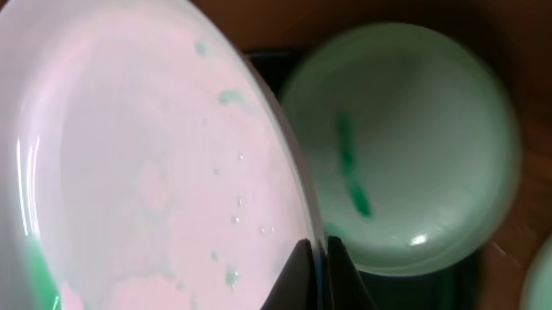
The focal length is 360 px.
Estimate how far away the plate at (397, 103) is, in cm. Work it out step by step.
Physical size ≈ 21.0 cm
Opposite edges: (368, 25), (451, 264)
Apparent size = √((451 − 368)² + (264 − 25)²) = 253 px
Depth = focal length × physical size / apparent size = 360 × 21.0 / 253 = 29.9 cm
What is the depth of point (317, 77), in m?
0.329
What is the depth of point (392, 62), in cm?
30.9
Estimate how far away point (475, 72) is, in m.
0.289
